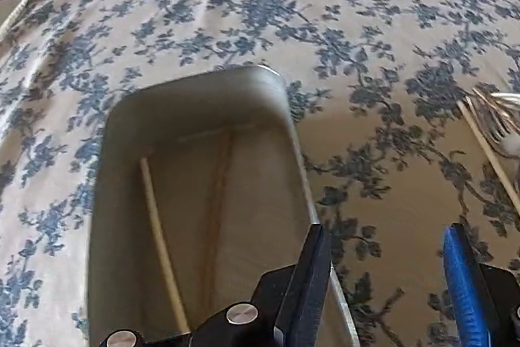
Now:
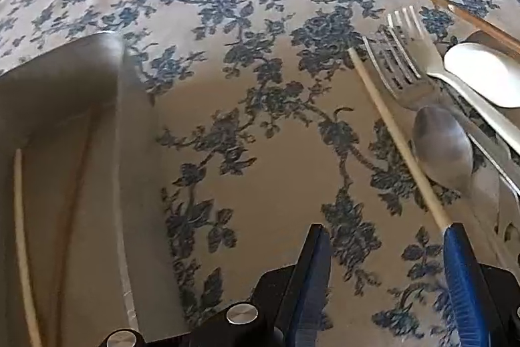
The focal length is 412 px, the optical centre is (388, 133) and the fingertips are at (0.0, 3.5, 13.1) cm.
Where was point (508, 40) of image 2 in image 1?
out of view
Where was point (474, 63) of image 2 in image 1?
out of view
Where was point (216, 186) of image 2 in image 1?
[358, 207]
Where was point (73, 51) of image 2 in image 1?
[222, 78]
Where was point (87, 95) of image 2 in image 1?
[225, 118]
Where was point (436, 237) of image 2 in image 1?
out of view
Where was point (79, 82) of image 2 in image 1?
[221, 106]
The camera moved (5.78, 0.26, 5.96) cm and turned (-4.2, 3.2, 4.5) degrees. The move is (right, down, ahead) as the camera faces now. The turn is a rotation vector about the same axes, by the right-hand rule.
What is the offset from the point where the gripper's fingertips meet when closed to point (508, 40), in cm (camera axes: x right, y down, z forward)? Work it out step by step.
Same point in image 1: out of view, so can't triangulate
Estimated depth ≈ 25.4 cm
Right of the camera ≈ 7.8 cm
Down from the camera ≈ -6.0 cm
Offset = (right, down, depth) - fingertips = (7.8, -6.0, 25.4) - (0.0, 3.5, 13.1) = (7.8, -9.5, 12.3) cm
Between the fingers? no
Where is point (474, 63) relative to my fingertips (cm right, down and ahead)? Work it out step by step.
Same point in image 1: out of view, so can't triangulate
Estimated depth ≈ 23.3 cm
Right of the camera ≈ 5.0 cm
Down from the camera ≈ -4.1 cm
Offset = (right, down, depth) - fingertips = (5.0, -4.1, 23.3) - (0.0, 3.5, 13.1) = (5.0, -7.6, 10.2) cm
Between the fingers? no
